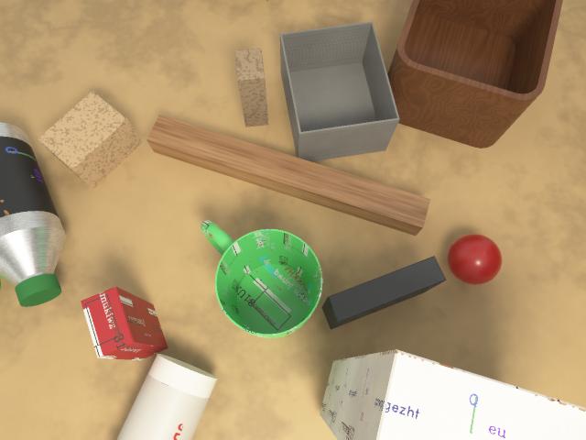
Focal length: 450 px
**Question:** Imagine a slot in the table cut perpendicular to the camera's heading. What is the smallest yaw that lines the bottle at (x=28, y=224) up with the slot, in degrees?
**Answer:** Approximately 62°

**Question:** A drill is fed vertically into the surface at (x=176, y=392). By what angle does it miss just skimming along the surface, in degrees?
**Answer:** Approximately 78°

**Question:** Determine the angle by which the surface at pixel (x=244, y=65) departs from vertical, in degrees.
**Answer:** Approximately 90°

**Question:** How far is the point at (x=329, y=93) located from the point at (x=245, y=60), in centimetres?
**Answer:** Approximately 11 cm

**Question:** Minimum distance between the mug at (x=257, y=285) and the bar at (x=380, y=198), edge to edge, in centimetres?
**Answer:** Approximately 6 cm

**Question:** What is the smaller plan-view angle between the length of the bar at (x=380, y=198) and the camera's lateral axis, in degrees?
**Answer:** Approximately 19°

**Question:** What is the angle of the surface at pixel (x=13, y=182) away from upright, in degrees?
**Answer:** Approximately 53°

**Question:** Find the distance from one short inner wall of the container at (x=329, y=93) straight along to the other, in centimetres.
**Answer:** Approximately 10 cm

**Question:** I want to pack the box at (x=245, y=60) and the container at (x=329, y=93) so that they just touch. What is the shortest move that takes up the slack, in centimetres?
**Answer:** Approximately 2 cm

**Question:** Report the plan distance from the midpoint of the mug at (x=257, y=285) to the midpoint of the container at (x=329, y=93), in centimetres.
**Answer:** Approximately 19 cm

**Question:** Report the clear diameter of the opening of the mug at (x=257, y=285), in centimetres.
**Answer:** Approximately 7 cm

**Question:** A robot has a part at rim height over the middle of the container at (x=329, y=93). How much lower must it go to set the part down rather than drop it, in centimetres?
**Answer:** Approximately 6 cm

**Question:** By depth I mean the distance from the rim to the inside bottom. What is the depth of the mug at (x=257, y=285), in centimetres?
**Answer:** Approximately 9 cm

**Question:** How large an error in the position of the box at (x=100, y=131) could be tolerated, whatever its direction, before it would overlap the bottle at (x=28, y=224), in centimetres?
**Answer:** Approximately 1 cm

